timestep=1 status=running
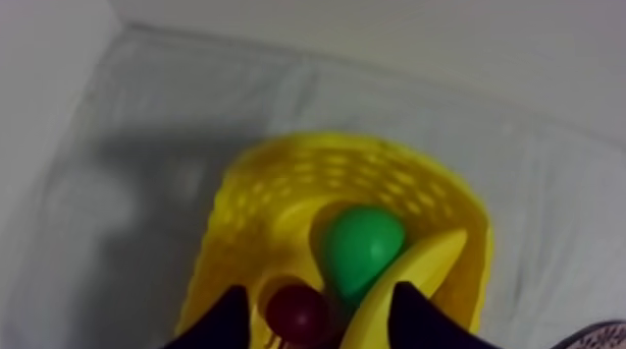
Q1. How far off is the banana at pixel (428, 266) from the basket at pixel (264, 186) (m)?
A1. 0.140 m

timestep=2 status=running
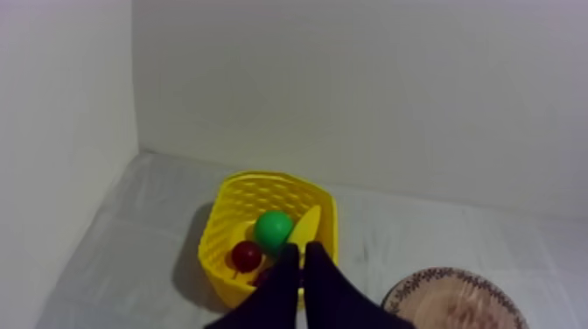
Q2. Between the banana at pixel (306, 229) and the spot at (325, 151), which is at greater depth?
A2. The spot at (325, 151)

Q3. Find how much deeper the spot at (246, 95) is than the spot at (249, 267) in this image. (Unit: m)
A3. 0.132 m

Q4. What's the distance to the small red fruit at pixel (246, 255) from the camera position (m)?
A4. 0.521 m

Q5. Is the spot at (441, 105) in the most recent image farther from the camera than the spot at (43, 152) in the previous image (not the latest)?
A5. Yes

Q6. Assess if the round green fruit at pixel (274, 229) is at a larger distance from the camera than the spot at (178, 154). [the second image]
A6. No

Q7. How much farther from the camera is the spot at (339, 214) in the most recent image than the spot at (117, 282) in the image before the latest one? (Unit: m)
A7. 0.346 m

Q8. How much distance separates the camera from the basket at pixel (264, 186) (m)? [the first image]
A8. 0.311 m

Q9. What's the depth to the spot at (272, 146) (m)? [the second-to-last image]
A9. 0.279 m

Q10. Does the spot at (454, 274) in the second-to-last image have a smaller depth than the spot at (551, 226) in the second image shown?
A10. Yes

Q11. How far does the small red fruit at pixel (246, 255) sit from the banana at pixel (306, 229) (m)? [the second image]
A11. 0.106 m

